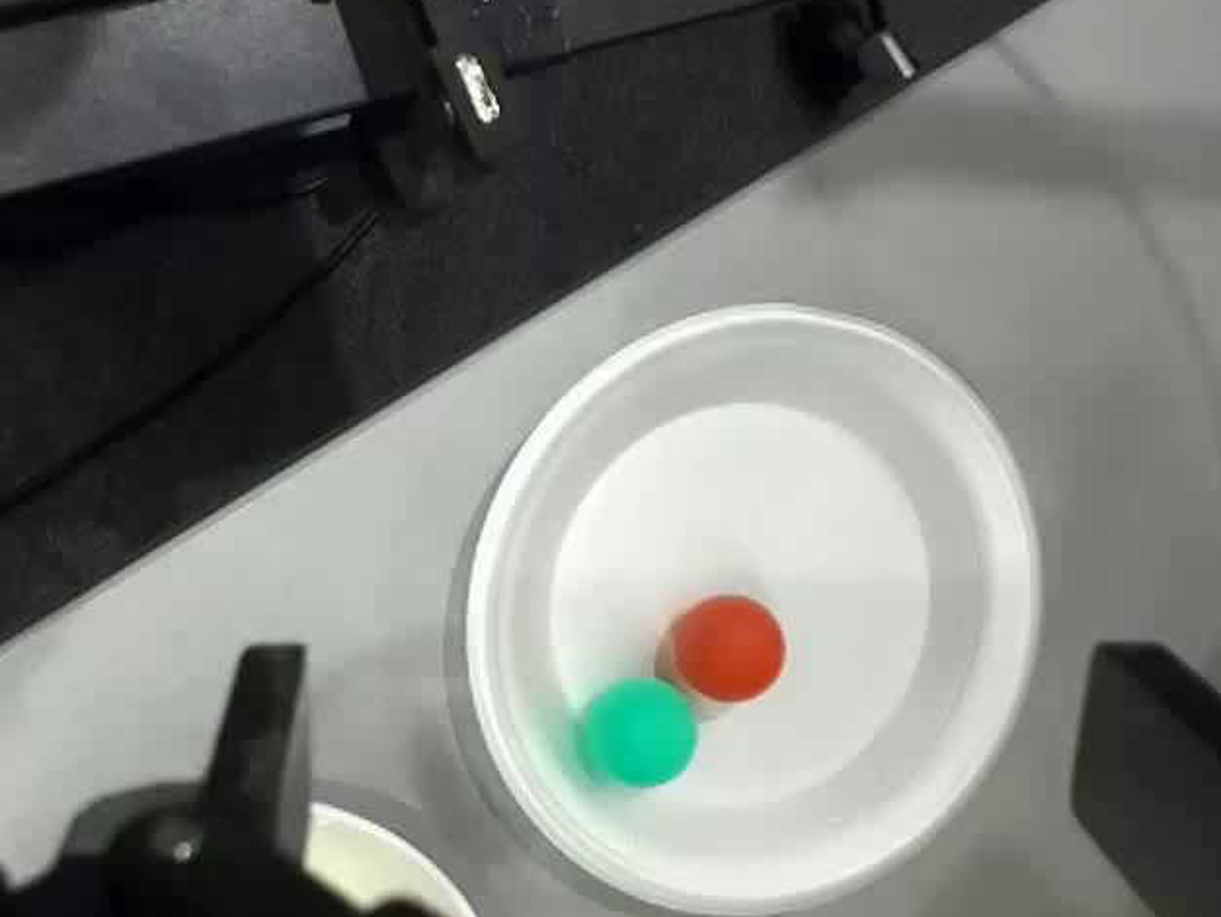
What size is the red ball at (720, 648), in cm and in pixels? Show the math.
True size ≈ 4.2 cm
Opposite edges: (664, 648), (785, 648)
Size in the image = 785 − 664 = 121 px
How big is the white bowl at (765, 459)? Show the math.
True size ≈ 22.2 cm
Opposite edges: (751, 307), (751, 914)
Size in the image = 914 − 307 = 607 px
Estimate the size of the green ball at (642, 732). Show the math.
True size ≈ 4.0 cm
Opposite edges: (580, 732), (695, 732)
Size in the image = 695 − 580 = 115 px
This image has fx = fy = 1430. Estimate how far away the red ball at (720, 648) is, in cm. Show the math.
Depth = focal length × true size / size in the image = 1430 × 4.2 / 121 = 49.6 cm
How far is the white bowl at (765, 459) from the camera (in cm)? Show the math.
Depth = focal length × true size / size in the image = 1430 × 22.2 / 607 = 52.3 cm
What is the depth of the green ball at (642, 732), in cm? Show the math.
Depth = focal length × true size / size in the image = 1430 × 4.0 / 115 = 49.7 cm
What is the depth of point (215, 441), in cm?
129.9
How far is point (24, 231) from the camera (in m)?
1.217
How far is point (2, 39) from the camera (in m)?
0.451
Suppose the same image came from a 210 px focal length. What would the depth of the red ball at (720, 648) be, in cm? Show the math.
Depth = focal length × true size / size in the image = 210 × 4.2 / 121 = 7.3 cm
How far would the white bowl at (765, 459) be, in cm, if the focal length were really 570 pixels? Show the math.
Depth = focal length × true size / size in the image = 570 × 22.2 / 607 = 20.8 cm
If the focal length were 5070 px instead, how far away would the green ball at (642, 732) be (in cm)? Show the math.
Depth = focal length × true size / size in the image = 5070 × 4.0 / 115 = 176.3 cm
